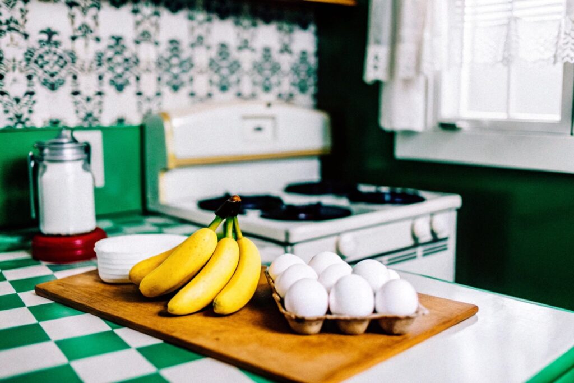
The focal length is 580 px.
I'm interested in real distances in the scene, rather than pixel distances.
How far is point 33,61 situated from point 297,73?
1097mm

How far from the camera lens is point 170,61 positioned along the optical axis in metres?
2.04

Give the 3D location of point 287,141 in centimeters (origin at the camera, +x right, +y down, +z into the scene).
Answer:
(0, -19, 225)

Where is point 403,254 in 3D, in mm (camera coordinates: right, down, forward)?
(364, 196, 1828)

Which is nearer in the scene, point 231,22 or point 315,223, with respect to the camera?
point 315,223

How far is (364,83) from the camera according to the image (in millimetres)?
2373

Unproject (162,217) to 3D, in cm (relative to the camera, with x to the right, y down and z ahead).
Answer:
(-41, 8, 191)

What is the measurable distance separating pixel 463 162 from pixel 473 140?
9 cm

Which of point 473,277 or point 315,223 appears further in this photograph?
point 473,277

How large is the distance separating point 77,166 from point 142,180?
0.53m

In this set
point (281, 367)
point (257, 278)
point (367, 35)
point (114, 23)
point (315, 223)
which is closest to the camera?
point (281, 367)

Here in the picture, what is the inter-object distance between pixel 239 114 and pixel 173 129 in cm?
29

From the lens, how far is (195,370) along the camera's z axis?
765 millimetres

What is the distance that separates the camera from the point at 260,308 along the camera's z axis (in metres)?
0.97

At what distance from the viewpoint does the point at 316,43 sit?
2539 mm

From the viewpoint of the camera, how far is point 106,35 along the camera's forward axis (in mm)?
1865

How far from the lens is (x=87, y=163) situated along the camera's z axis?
1495 mm

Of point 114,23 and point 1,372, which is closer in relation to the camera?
point 1,372

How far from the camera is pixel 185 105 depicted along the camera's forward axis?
2096 millimetres

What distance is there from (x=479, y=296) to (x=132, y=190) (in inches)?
49.3

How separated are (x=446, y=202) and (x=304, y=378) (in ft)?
4.43

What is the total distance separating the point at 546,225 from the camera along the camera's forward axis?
188cm

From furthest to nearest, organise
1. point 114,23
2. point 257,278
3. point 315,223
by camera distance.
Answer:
1. point 114,23
2. point 315,223
3. point 257,278
